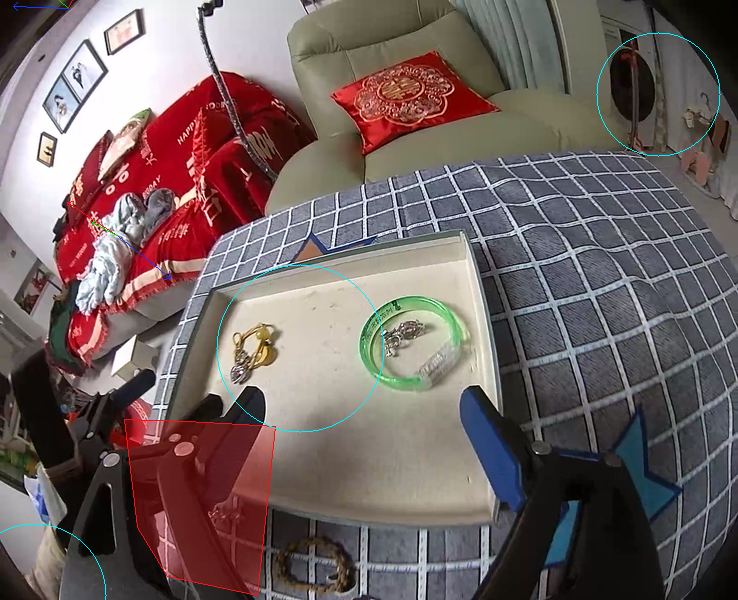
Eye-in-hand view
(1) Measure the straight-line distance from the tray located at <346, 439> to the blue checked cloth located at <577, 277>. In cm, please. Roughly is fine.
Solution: 22 centimetres
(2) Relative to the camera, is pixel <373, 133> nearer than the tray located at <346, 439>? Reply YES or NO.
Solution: NO
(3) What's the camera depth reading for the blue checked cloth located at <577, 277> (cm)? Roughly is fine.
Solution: 19 centimetres
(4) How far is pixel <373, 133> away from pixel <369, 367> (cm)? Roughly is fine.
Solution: 71 centimetres
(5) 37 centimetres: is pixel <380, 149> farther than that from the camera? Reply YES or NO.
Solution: YES
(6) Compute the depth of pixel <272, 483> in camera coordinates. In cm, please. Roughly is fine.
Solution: 19 centimetres
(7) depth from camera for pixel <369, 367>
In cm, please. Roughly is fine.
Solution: 20 centimetres
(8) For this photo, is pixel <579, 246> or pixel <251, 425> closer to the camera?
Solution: pixel <251, 425>
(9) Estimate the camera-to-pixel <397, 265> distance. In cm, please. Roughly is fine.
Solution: 25 centimetres
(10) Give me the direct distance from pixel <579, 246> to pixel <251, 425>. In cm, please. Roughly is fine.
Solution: 28 centimetres
